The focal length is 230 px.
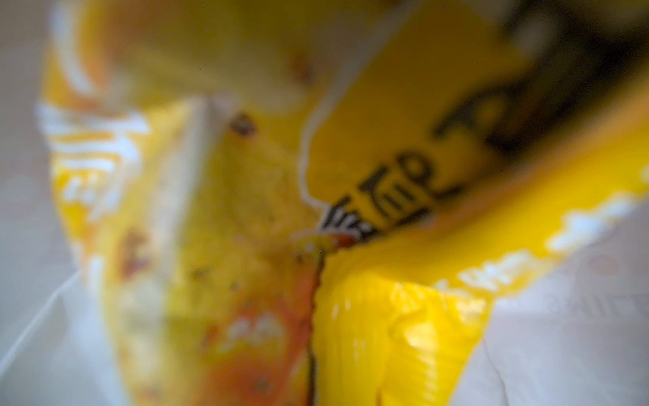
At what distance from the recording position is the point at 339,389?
0.06 m

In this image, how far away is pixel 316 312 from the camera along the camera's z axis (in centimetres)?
8.1

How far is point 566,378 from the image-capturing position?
10.6 cm

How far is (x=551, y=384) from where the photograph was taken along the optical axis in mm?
106
